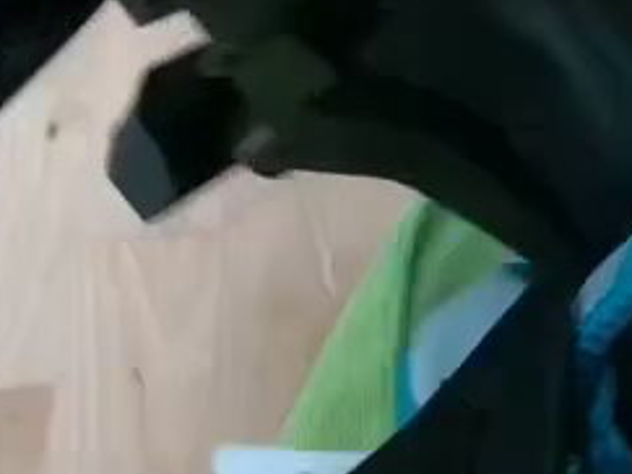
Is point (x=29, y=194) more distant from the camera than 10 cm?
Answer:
yes
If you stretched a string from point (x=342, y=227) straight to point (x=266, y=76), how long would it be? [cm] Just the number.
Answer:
15.7
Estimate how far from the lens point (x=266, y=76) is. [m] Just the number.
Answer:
0.130
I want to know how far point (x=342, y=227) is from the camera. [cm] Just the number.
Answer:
28.4
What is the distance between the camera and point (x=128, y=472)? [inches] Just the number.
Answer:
10.0
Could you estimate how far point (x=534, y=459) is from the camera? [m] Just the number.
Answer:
0.062
